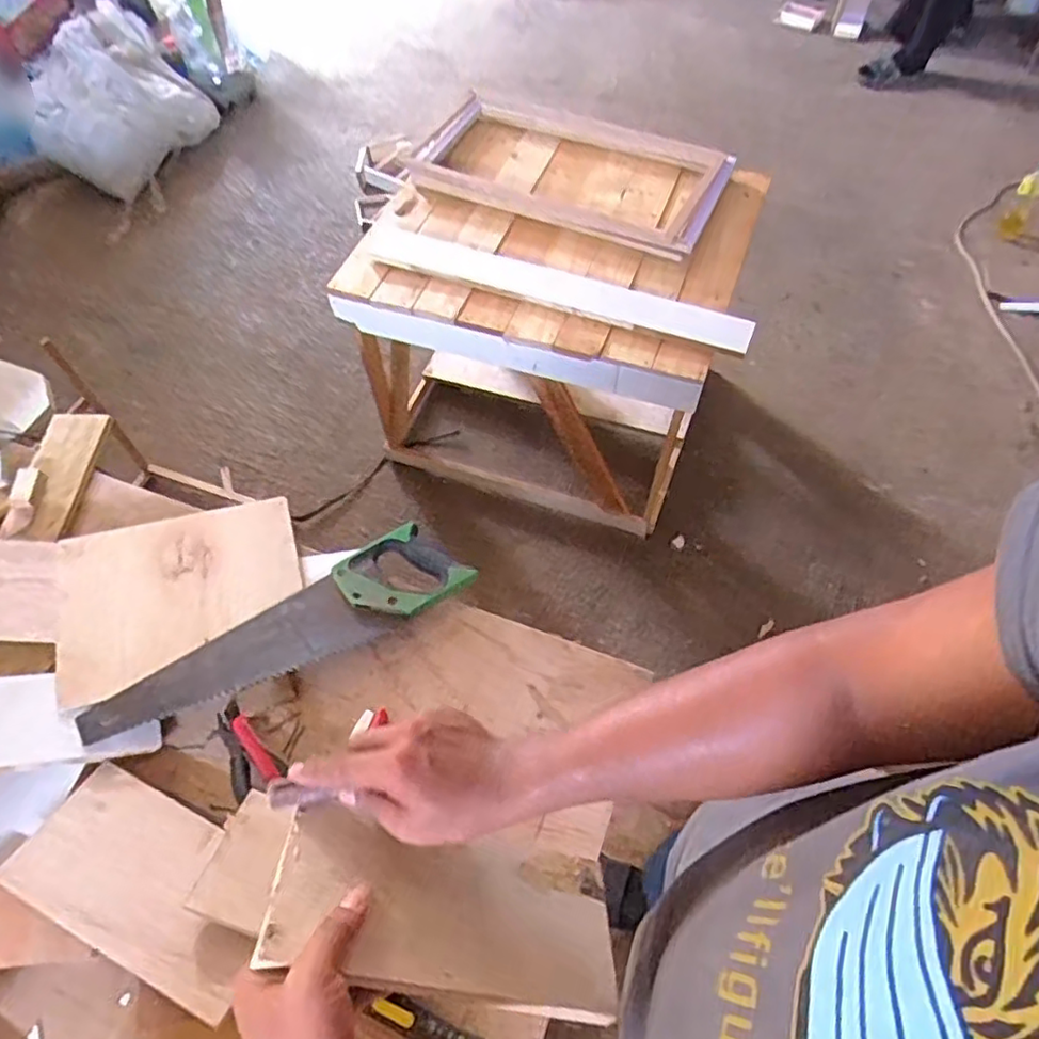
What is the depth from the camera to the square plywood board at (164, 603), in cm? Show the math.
Edges: (56, 627), (302, 576)
True span across the view ~ 29.9 cm
Apparent span = sqrt((302 - 56)**2 + (627 - 576)**2) = 251 px
Focal length ~ 700 px
Distance from the camera = focal length * true span / apparent span = 700 * 29.9 / 251 = 83.4 cm
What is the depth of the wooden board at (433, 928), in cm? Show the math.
Edges: (271, 885), (611, 945)
True span across the view ~ 24.4 cm
Apparent span = sqrt((611 - 271)**2 + (945 - 885)**2) = 345 px
Distance from the camera = focal length * true span / apparent span = 700 * 24.4 / 345 = 49.5 cm
